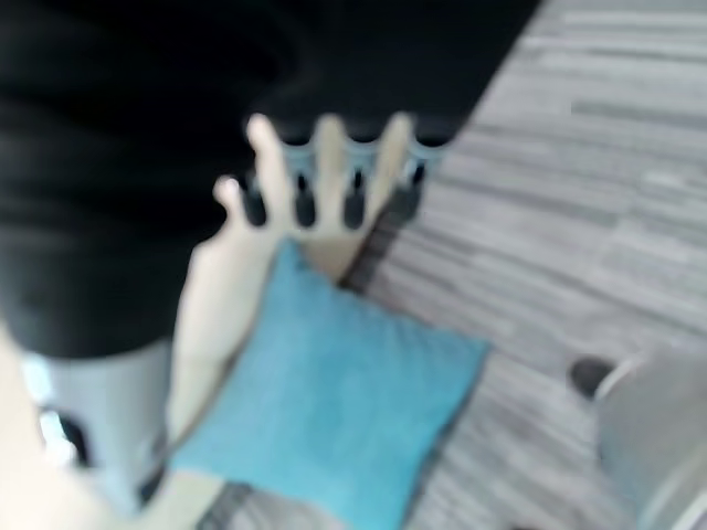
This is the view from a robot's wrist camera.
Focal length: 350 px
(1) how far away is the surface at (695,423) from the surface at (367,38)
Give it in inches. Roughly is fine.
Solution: roughly 10 in
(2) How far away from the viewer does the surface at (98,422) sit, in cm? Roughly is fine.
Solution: Approximately 10 cm.
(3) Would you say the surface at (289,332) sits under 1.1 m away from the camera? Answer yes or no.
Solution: yes
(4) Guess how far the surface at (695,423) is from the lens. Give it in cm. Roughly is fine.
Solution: Roughly 18 cm.
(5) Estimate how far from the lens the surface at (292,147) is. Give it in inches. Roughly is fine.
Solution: I'd estimate 5 in.
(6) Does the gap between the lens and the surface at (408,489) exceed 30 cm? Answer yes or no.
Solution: yes
